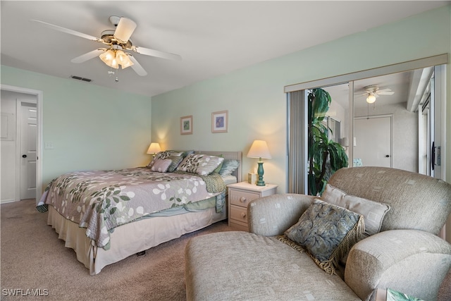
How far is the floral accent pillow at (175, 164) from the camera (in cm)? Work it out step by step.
Endpoints: (171, 155), (171, 172)
True size ≈ 27.6 cm
Apparent size = 172 - 155 = 17 px
Focal length ≈ 210 px
Distance = focal length · true size / apparent size = 210 · 27.6 / 17 = 340.9 cm
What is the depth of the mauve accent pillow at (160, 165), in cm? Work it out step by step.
Endpoints: (150, 169), (171, 160)
True size ≈ 38.0 cm
Apparent size = √((171 - 150)² + (169 - 160)²) = 23 px
Distance = focal length · true size / apparent size = 210 · 38.0 / 23 = 347.0 cm
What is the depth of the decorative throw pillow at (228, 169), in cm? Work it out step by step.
Endpoints: (219, 173), (238, 161)
True size ≈ 34.9 cm
Apparent size = √((238 - 219)² + (173 - 161)²) = 22 px
Distance = focal length · true size / apparent size = 210 · 34.9 / 22 = 333.1 cm
